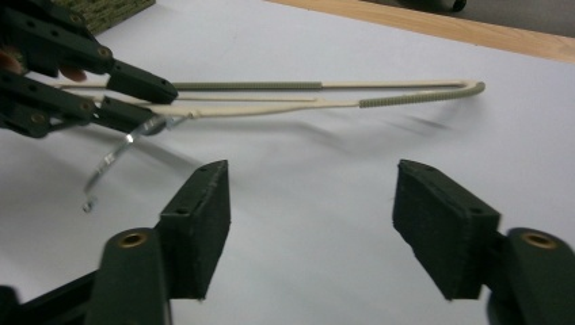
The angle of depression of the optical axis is 52°.
